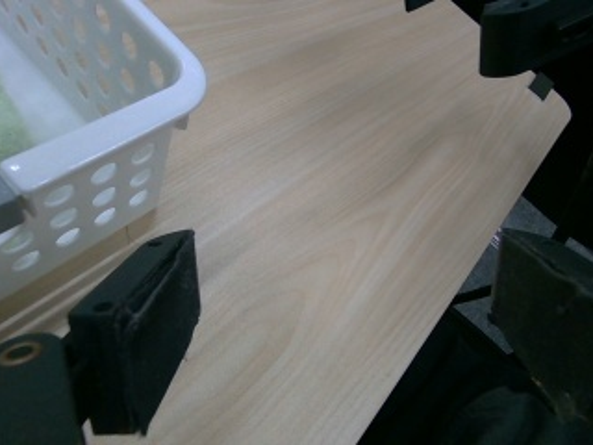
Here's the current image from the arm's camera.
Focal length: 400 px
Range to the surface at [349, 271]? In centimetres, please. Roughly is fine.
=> That's 21 cm.
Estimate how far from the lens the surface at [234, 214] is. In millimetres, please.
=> The depth is 206 mm.
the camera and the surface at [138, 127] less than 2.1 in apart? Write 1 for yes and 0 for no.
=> 0
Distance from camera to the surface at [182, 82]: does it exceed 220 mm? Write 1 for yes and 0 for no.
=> 0
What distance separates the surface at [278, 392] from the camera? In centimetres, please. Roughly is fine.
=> About 17 cm.
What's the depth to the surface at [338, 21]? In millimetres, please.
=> About 330 mm from the camera.
